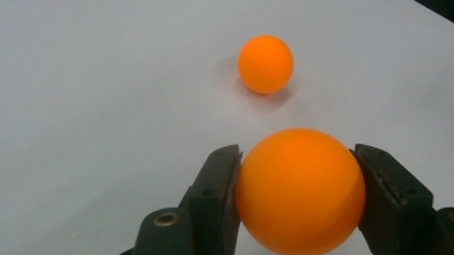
The physical width of the orange ball seen at (264, 59) comes out to 3.7 cm.
The estimated depth of the orange ball seen at (264, 59) from the camera is 19.4 cm.
